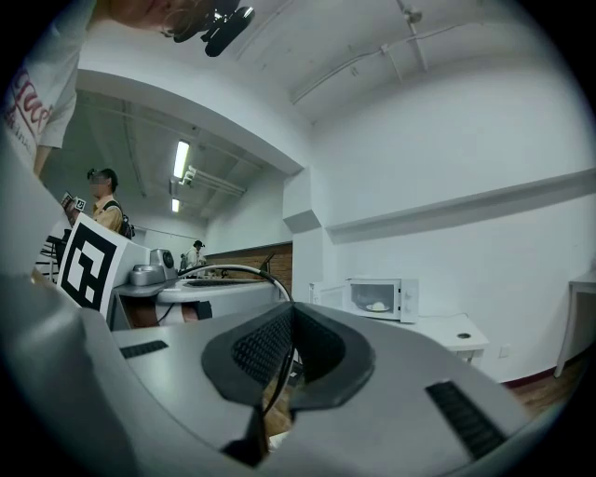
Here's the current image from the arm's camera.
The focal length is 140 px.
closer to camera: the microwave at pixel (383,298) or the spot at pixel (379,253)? the microwave at pixel (383,298)
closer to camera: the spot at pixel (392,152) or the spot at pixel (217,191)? the spot at pixel (392,152)
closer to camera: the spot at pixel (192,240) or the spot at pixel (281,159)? the spot at pixel (281,159)
